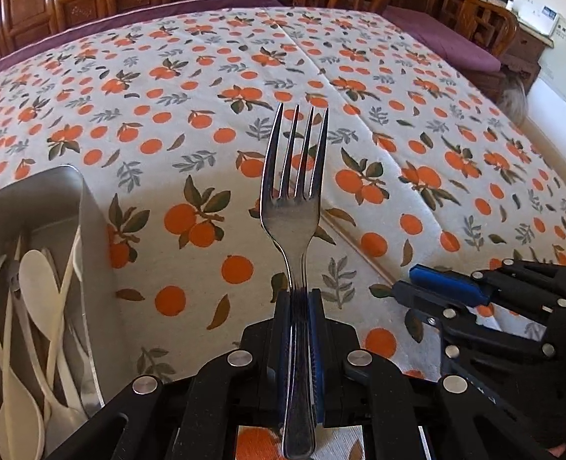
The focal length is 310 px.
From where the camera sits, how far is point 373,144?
28.8cm

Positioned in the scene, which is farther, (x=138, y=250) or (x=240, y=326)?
(x=138, y=250)

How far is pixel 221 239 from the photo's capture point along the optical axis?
21.3 centimetres

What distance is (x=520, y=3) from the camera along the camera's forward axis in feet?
3.21

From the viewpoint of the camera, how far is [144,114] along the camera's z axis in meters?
0.29

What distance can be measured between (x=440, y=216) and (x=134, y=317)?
0.829 feet

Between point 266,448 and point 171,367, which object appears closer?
point 266,448

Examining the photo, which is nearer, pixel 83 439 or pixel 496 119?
pixel 83 439

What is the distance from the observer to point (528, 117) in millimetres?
1283

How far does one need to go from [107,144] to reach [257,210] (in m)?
0.17

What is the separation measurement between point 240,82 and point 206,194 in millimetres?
174

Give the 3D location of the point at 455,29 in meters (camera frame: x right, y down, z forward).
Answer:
(0.785, -0.927, 1.026)

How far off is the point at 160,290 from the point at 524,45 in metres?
1.74

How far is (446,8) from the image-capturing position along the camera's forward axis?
1031 millimetres

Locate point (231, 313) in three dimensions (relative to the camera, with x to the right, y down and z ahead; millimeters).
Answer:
(-32, 52, 184)

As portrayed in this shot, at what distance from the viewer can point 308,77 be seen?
0.35 m

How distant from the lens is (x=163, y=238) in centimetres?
20.9

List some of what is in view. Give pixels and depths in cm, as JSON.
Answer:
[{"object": "purple cushion", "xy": [444, 37], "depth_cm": 85.1}, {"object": "metal tray", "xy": [66, 187], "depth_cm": 18.0}, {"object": "steel fork", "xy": [294, 201], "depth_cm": 15.7}, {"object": "orange-print cloth", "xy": [401, 108], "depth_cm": 33.5}]
